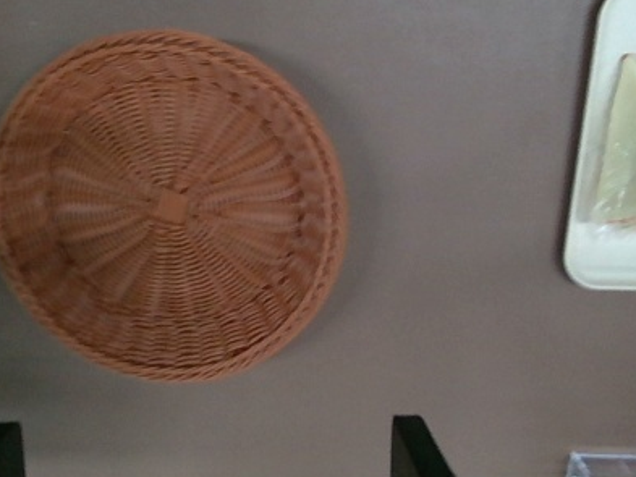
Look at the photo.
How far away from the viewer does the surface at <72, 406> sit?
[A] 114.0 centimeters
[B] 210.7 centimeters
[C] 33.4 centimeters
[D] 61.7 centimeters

D

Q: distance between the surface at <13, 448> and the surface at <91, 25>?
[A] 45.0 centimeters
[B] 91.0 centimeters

A

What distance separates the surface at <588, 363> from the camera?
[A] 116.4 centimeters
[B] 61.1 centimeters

B

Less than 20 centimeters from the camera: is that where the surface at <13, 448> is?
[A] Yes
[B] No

A

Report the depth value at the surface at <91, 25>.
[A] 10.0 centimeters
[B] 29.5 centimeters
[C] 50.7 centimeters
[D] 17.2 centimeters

C

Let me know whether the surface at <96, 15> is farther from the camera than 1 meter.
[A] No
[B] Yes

A

